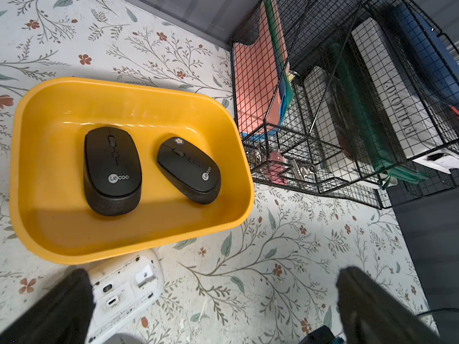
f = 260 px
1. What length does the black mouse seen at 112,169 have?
The true length of the black mouse seen at 112,169, not its pixel size, is 95 millimeters.
